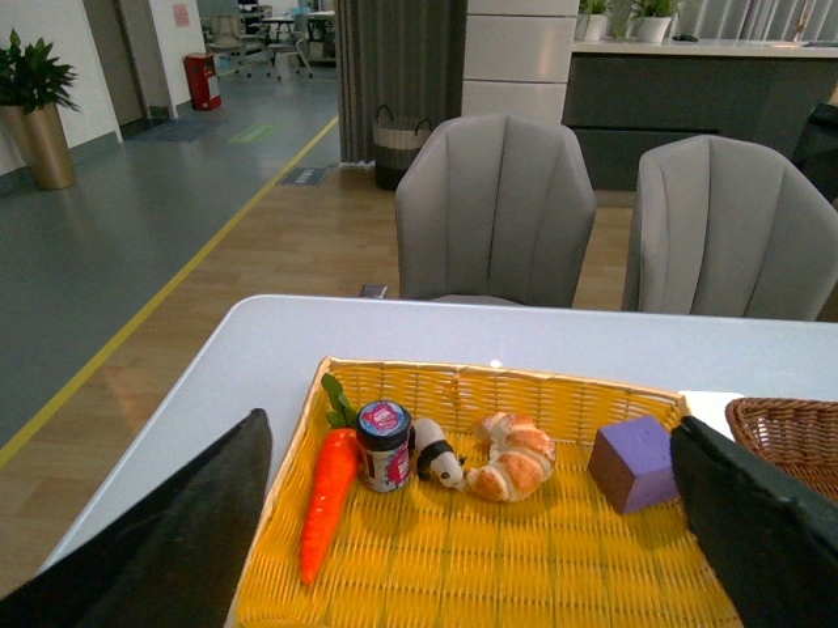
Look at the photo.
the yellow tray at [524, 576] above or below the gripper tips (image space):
Below.
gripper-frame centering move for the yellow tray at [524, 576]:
Right by 7.9cm; down by 32.7cm.
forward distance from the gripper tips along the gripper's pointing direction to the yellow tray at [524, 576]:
18.8cm.
